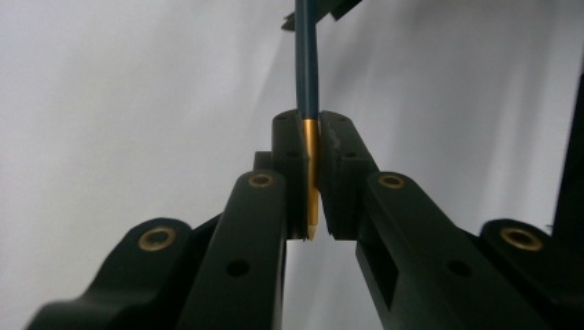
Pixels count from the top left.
Input: How far does the camera sit from the surface at [562, 26]? In cm, please. Leave out the unit.
Output: 19.1
Input: Okay, how far behind the surface at [351, 143] does the surface at [507, 154] sit? In cm, please. Leave out the unit.
Output: 8.5
Input: I need the actual distance from the surface at [502, 61] to the surface at [384, 301], not the on-screen one. In cm, please. Leave out the unit.
Output: 18.4
Input: So how far away from us is the surface at [384, 301] in this picture? In cm, please. Leave out the unit.
Output: 7.0
Input: What distance is the surface at [185, 134] from the camera at? In cm, please. Leave out the unit.
Output: 16.4
Input: depth from camera for the surface at [343, 121]
In cm, please. Leave out the unit.
Output: 9.7
